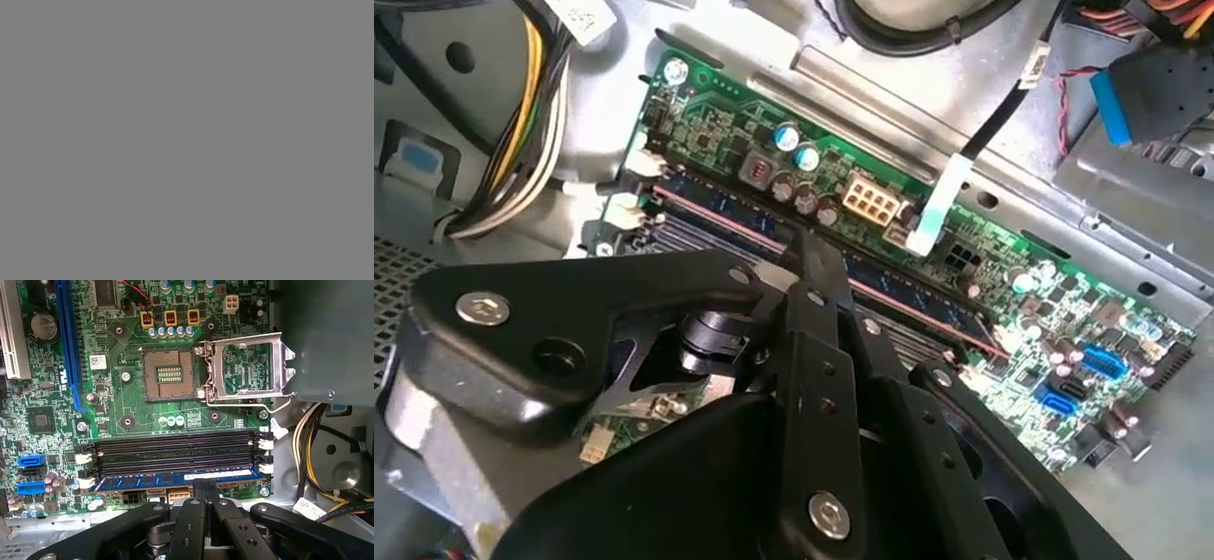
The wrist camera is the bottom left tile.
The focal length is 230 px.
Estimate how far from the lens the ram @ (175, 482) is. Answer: Roughly 17.7 centimetres.
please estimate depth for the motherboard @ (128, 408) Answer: Roughly 19.5 centimetres.
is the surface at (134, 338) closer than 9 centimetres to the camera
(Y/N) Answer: N.
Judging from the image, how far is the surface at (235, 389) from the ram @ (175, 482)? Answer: Roughly 9.1 centimetres.
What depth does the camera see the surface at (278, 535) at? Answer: Roughly 10.2 centimetres.
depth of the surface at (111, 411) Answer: Roughly 19.4 centimetres.
